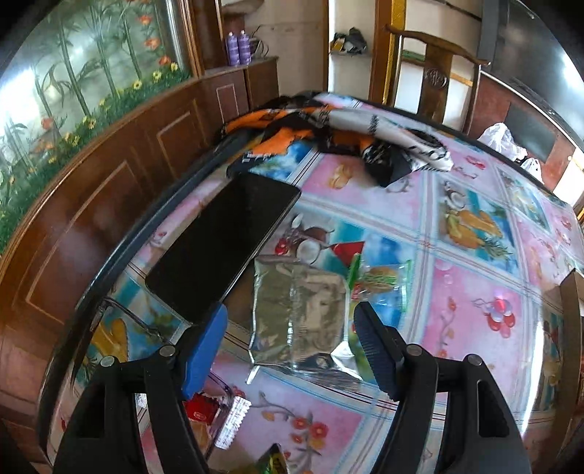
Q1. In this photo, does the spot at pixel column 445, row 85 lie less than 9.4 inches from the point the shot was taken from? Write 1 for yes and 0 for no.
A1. 0

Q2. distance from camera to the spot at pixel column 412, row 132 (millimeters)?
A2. Roughly 265 millimeters

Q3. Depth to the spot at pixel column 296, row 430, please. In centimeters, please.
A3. Roughly 10.8 centimeters

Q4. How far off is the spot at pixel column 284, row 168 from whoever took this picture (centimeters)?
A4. Roughly 25.7 centimeters

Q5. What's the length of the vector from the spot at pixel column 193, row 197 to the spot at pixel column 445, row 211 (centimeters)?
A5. Roughly 28.7 centimeters

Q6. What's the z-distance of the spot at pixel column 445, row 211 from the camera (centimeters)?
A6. Roughly 21.0 centimeters

